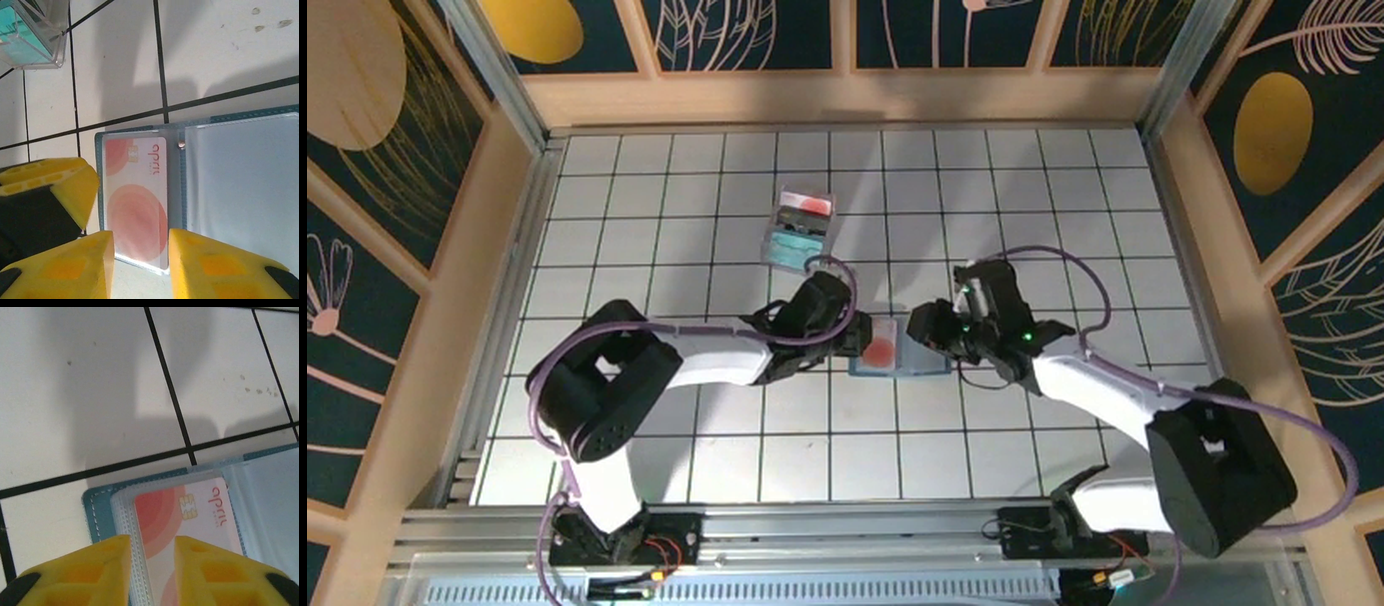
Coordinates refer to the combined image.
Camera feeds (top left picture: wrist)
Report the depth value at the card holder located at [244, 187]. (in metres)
0.140 m
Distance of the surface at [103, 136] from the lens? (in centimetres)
20.4 cm
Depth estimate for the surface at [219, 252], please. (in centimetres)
7.2 cm
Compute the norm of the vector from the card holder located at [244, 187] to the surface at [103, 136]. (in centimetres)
11.6 cm
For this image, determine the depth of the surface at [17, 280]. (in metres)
0.057 m
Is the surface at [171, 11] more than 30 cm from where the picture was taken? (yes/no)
no
